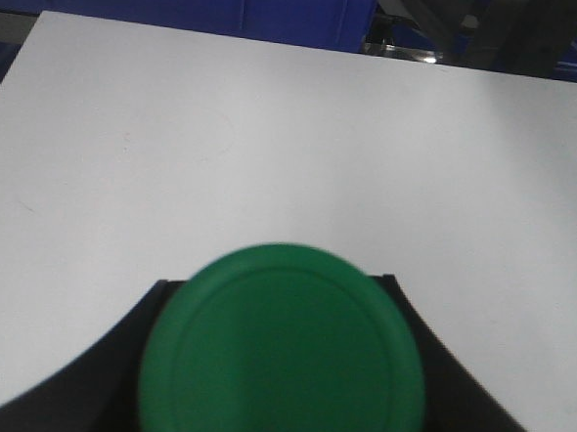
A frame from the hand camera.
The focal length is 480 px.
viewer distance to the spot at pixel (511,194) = 35 cm
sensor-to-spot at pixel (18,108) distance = 32 cm
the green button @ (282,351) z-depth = 8 cm
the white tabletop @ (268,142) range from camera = 34 cm
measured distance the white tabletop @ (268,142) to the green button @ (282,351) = 27 cm
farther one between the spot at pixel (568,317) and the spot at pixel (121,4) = The spot at pixel (121,4)
